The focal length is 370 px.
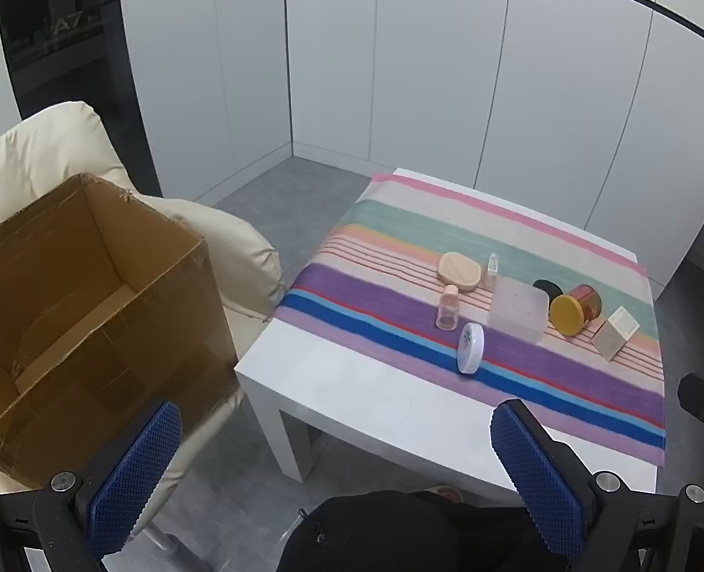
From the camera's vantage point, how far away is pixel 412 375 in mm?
408

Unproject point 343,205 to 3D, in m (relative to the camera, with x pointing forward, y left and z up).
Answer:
(1.455, 0.032, 0.324)

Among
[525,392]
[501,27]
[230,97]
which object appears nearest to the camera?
[525,392]

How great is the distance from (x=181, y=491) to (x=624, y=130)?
5.324 feet

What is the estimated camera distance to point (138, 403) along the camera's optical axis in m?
0.283

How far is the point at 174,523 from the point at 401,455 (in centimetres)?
61.7

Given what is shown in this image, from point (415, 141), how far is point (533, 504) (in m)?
1.464

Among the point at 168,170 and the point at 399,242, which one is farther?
the point at 168,170

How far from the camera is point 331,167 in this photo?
1.673m

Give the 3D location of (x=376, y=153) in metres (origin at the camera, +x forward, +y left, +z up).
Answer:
(1.511, -0.109, 0.568)

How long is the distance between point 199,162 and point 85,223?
940 millimetres

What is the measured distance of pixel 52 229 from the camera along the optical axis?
384mm

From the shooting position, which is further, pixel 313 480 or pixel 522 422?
pixel 313 480

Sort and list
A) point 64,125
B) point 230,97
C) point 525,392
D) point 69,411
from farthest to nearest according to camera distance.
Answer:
point 230,97 → point 64,125 → point 525,392 → point 69,411

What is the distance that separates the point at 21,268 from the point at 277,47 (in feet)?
4.546

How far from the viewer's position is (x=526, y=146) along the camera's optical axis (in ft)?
3.757

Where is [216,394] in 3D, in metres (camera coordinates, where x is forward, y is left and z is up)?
(0.407, 0.161, -0.129)

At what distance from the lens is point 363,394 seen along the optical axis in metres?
0.389

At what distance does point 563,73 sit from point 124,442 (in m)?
1.328

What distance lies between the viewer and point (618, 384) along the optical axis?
0.394m

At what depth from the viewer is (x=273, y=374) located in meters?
0.402

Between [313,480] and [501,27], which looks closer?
[313,480]

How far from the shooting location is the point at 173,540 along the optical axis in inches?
18.63
